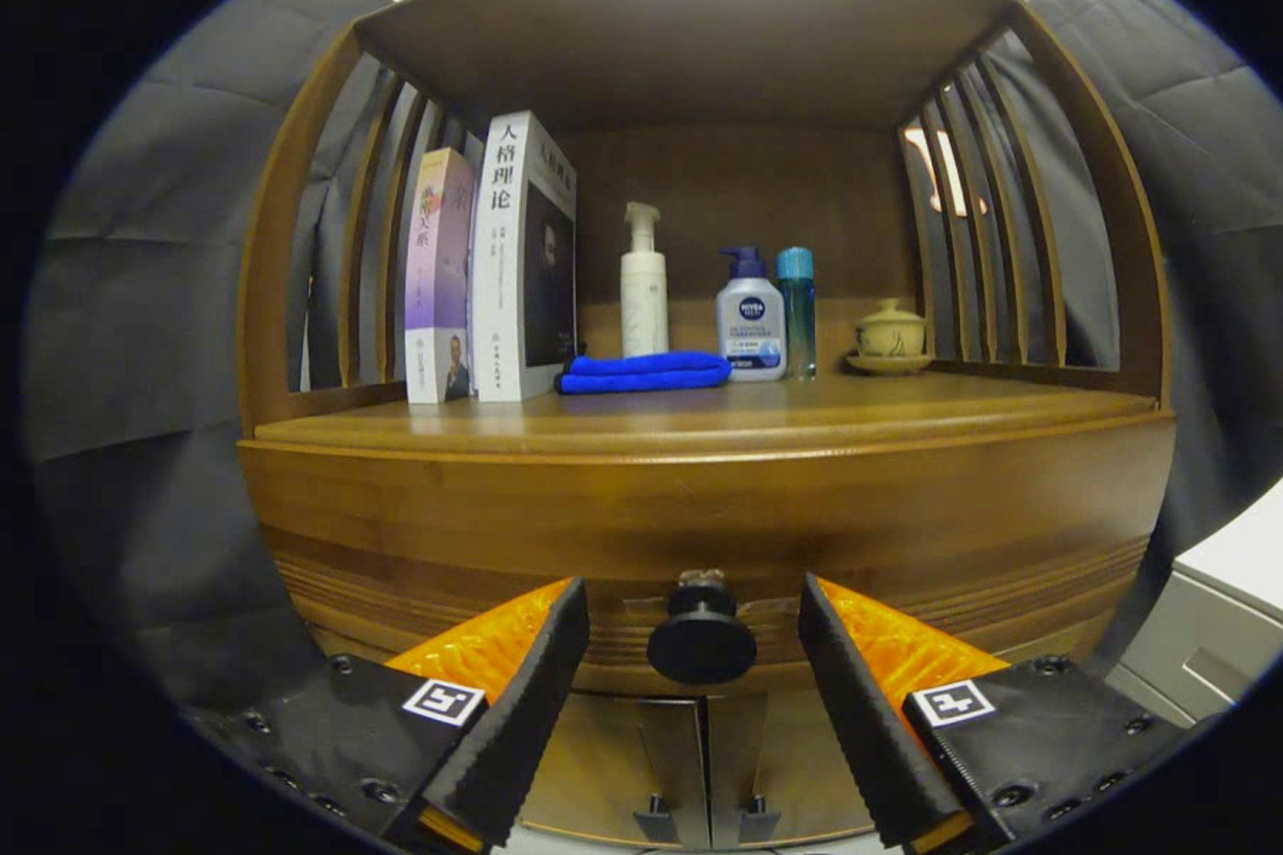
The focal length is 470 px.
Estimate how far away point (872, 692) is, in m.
0.078
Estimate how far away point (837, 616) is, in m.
0.118
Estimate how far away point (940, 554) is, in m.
0.170
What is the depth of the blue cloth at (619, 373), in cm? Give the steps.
Physical span ≈ 13.7 cm
Opposite edges: (557, 377), (730, 367)
Span in the image = √((730 - 557)² + (377 - 367)²) = 173 px
Distance = focal length · physical span / span in the image = 470 · 13.7 / 173 = 37.2 cm
